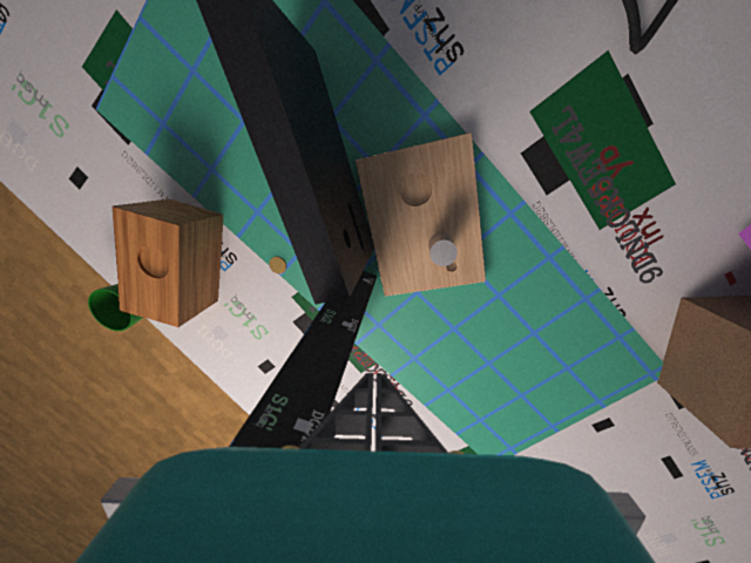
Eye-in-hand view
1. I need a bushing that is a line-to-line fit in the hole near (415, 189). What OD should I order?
3 centimetres.
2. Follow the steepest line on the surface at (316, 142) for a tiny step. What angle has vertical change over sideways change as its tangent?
90°.
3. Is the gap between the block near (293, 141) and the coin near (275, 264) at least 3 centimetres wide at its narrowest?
Yep.
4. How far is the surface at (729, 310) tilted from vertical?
0°.
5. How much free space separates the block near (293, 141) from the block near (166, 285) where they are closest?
12 centimetres.
